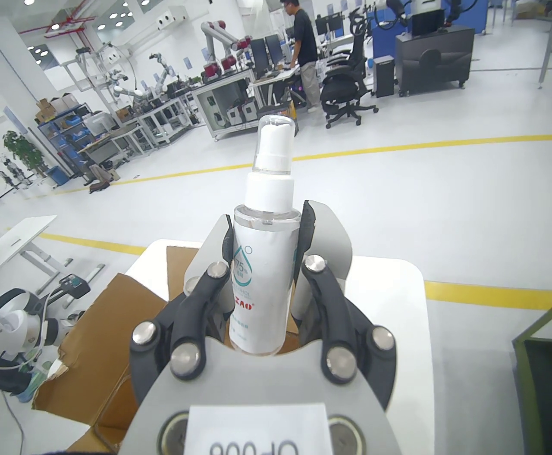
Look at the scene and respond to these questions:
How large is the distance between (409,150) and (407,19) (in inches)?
84.07

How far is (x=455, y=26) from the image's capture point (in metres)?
2.254

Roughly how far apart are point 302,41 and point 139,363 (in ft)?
12.236

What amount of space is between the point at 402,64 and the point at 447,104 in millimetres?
795

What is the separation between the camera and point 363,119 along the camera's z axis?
266.1cm

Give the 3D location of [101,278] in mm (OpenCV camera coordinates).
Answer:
(-1528, 556, 1836)

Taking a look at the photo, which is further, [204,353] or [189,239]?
[189,239]

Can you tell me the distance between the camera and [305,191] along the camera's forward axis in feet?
6.208

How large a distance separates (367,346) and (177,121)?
19.236 feet

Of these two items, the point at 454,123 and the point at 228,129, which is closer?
the point at 454,123

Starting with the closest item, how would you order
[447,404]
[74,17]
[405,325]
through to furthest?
[405,325]
[447,404]
[74,17]

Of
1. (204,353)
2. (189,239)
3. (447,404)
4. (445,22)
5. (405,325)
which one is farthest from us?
(445,22)

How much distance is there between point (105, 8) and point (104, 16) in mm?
176

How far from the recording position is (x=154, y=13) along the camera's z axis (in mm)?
4646

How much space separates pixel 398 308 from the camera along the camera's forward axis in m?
0.427

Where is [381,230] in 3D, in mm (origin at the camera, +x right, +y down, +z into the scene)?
(738, 81, 1327)

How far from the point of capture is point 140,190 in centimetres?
318.7

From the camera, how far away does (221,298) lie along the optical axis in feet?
0.277

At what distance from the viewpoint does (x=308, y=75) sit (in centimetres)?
300.8

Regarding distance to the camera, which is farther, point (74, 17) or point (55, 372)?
point (74, 17)

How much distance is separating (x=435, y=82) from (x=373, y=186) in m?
2.335

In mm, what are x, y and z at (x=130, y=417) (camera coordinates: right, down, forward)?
(-250, 364, 343)

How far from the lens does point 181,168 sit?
3.329m
